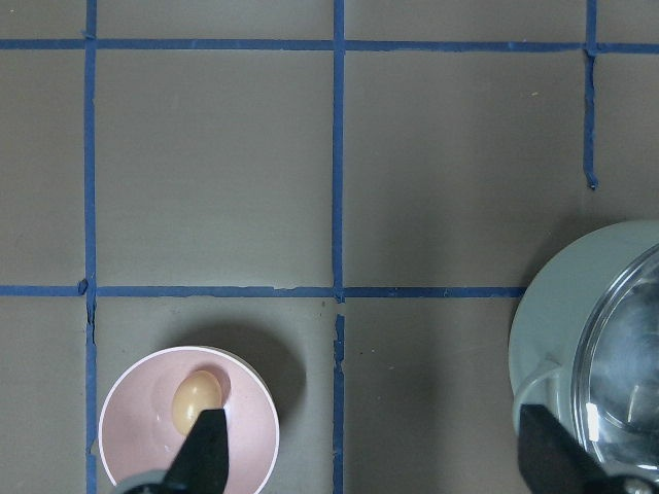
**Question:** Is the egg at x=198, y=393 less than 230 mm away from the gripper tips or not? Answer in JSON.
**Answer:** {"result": false}

